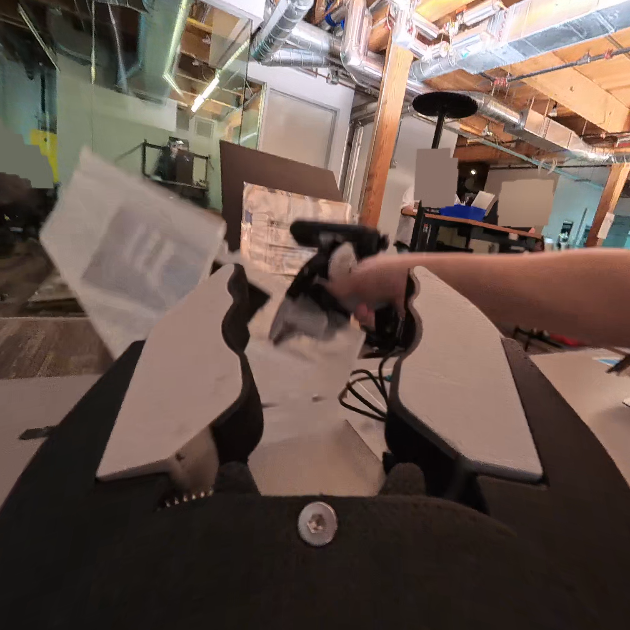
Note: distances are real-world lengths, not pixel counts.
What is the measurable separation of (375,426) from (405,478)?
689mm

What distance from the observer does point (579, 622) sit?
0.140ft

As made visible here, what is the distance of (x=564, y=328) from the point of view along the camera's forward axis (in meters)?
0.322

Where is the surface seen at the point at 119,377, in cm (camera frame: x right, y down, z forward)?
(-4.5, 1.4, 8.2)

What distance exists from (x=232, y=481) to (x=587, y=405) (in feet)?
4.392

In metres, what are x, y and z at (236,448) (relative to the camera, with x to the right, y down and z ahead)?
(-0.017, 0.028, 0.076)

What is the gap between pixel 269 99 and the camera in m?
3.768

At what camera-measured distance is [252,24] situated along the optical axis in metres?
2.426

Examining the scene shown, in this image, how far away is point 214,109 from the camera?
14.634ft

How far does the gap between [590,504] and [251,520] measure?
0.181ft

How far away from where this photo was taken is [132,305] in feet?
1.069

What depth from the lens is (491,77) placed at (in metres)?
3.592

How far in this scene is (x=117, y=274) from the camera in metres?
0.321

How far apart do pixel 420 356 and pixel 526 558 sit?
4.3 centimetres

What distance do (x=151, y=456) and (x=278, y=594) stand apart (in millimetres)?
34

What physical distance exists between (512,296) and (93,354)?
2.474m

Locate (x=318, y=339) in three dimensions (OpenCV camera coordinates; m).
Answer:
(0.006, 0.027, 0.398)

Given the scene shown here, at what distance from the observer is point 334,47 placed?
315.7cm
